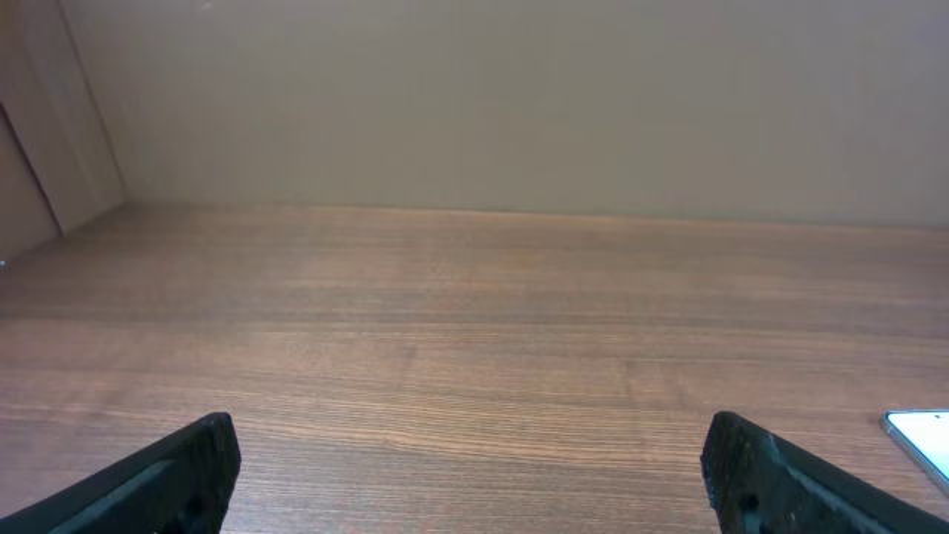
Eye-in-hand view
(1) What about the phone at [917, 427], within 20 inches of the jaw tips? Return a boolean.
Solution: true
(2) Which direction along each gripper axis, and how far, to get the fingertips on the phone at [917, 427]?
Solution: right: 11.1 inches / down: 6.1 inches / forward: 6.2 inches
